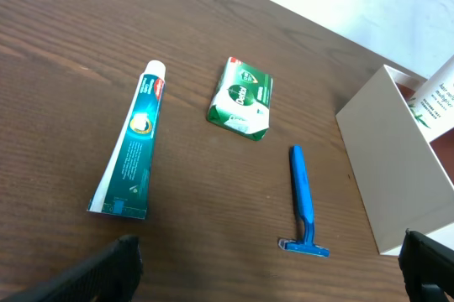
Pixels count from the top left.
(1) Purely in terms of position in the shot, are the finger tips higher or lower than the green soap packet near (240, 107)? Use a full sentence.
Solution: In the shot, the finger tips appear lower than the green soap packet near (240, 107).
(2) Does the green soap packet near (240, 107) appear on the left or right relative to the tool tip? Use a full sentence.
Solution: To line up with the green soap packet near (240, 107), the gripper must shift left.
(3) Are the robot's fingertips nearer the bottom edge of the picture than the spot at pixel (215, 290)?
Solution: No.
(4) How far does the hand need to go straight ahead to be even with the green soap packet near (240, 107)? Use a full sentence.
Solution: The gripper's remaining advance to be level with the green soap packet near (240, 107) is 17.7 cm.
